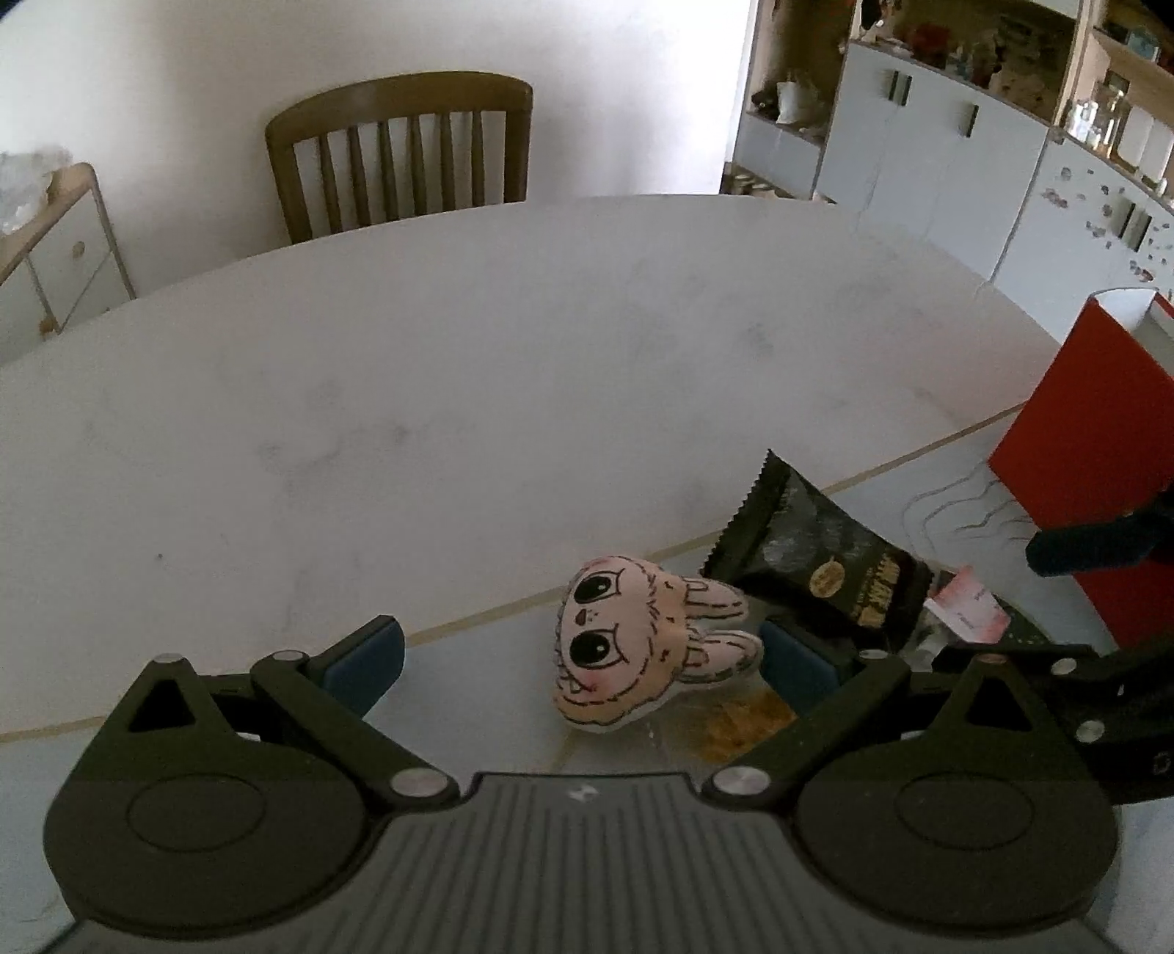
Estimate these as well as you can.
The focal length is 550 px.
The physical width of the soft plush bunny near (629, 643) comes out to 5 cm.
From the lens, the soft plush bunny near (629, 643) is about 14 cm away.
